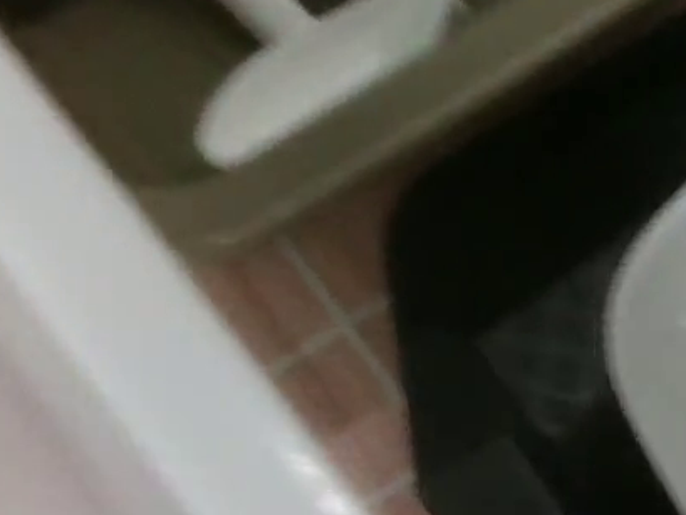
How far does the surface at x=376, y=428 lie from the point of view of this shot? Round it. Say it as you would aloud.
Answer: fourteen inches
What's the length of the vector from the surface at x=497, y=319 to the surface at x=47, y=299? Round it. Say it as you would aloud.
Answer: six inches
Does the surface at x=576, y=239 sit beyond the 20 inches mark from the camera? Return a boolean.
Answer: false
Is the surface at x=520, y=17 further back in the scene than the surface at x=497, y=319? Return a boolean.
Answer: false
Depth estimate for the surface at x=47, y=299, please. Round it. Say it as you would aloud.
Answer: nine inches
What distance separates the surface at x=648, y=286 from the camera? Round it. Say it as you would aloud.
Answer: fourteen inches
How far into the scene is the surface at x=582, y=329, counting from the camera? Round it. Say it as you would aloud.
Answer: fourteen inches
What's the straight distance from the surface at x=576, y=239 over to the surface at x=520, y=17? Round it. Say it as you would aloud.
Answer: three inches
